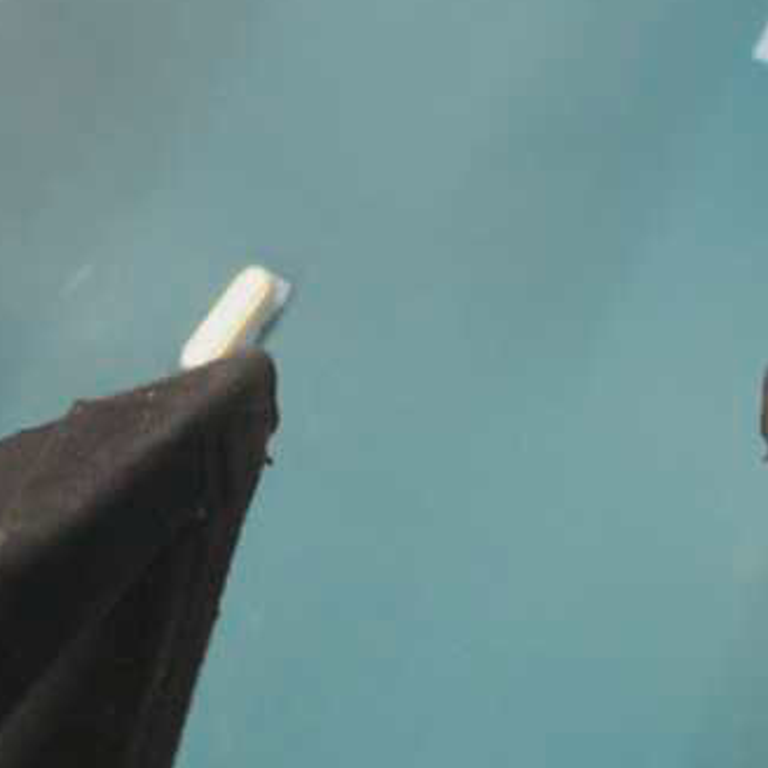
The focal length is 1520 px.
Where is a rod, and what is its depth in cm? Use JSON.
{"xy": [235, 314], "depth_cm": 30.9}
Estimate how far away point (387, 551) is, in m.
0.305
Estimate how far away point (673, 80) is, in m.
0.362
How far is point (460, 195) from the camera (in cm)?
33.8
